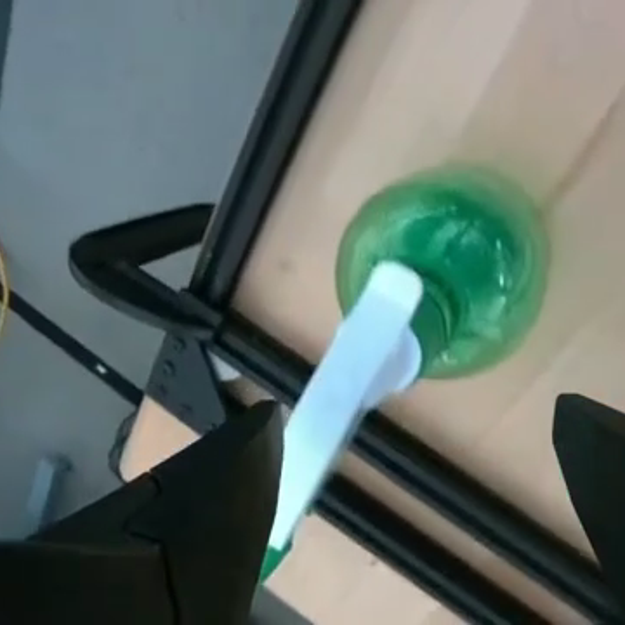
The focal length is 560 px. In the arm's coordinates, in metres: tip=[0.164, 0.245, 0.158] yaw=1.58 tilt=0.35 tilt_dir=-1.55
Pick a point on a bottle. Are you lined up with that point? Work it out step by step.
Bottle: pixel (453, 276)
Where the gripper would land: (492, 273)
Gap right in the picture ~ -0.012 m
Gap up in the picture ~ 0.000 m
Picture right, in the arm's axes = (cos(yaw), sin(yaw)) = (cos(1.58), sin(1.58)) = (-0.009, 1.000)
Picture up, in the arm's axes = (-sin(yaw), cos(yaw)) = (-1.000, -0.009)
Move = gap right * picture right + gap up * picture up = -0.012 * (-0.009, 1.000) + 0.000 * (-1.000, -0.009) = (0.000, -0.012) m
Goal = tip + move = (0.164, 0.245) + (0.000, -0.012) = (0.164, 0.233) m
Length of the move = sqrt(0.000**2 + (-0.012)**2) = 0.012 m
Lined up (within 0.02 m)? 0.012 < 0.02, so yes
